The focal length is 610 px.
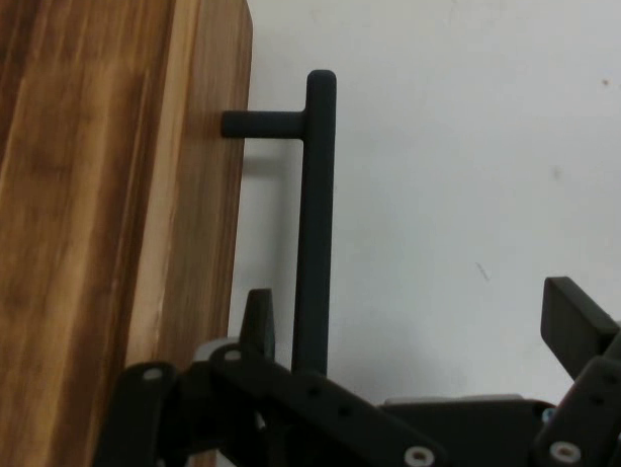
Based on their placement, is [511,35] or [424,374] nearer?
[424,374]

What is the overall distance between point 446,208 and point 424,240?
22 millimetres

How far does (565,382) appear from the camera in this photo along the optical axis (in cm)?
29.2

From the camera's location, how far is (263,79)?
36.2 centimetres

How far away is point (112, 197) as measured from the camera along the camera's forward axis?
195 millimetres

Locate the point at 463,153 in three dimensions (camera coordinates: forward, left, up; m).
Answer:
(0.339, -0.085, 0.044)

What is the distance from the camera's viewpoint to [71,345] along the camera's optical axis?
0.594ft

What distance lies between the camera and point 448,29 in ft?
1.201

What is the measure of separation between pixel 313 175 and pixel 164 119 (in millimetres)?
85

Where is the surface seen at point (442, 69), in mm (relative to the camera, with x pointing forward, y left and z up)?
(358, -77, 96)

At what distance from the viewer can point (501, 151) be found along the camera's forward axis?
33.9cm

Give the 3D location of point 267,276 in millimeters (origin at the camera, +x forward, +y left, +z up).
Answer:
(318, 22, -22)

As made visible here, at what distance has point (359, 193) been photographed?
0.334m

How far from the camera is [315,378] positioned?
12.0 cm

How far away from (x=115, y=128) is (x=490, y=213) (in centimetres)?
20.3

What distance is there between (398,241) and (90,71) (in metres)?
0.176

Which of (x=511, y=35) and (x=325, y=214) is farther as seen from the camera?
(x=511, y=35)

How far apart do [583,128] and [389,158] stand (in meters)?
0.108

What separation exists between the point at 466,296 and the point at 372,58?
15.1 centimetres

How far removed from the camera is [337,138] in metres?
0.346
